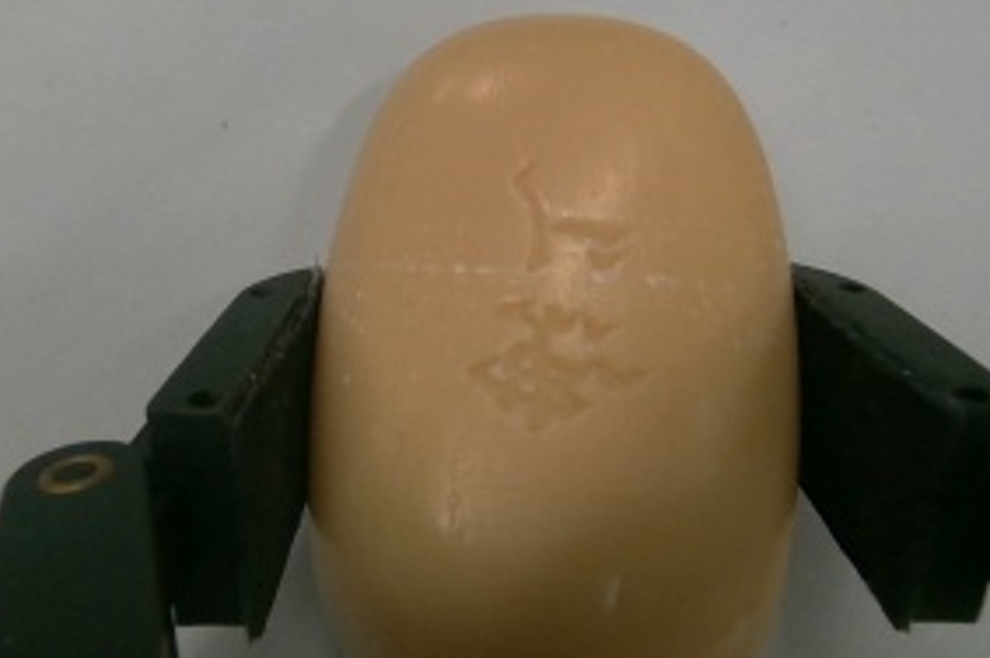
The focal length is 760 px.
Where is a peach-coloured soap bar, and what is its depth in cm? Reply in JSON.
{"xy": [554, 418], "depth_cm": 7.3}
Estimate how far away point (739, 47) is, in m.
0.127
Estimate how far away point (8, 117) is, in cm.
12.5
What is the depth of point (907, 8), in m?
0.129
